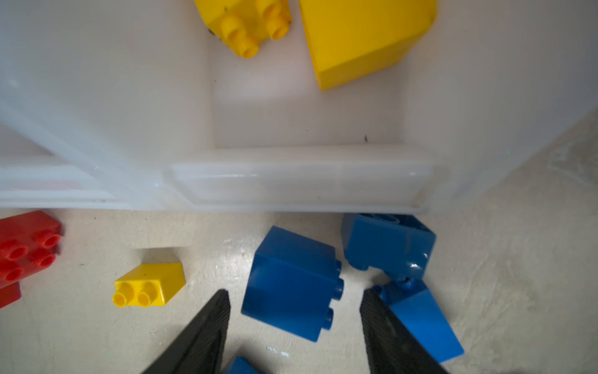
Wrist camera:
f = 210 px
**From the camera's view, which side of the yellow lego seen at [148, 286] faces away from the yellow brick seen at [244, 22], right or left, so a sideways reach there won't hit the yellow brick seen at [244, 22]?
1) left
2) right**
1

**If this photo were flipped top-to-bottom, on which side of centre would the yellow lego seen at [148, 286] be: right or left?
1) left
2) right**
1

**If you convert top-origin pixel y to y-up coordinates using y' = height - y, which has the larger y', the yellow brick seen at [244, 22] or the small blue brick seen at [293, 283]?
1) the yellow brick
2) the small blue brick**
1

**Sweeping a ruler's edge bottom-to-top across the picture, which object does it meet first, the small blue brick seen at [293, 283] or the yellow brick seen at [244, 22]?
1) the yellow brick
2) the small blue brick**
2

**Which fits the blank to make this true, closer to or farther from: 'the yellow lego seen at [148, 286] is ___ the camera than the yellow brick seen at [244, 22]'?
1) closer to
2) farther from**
2

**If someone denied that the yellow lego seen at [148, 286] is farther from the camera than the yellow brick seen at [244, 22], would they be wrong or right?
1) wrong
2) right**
1

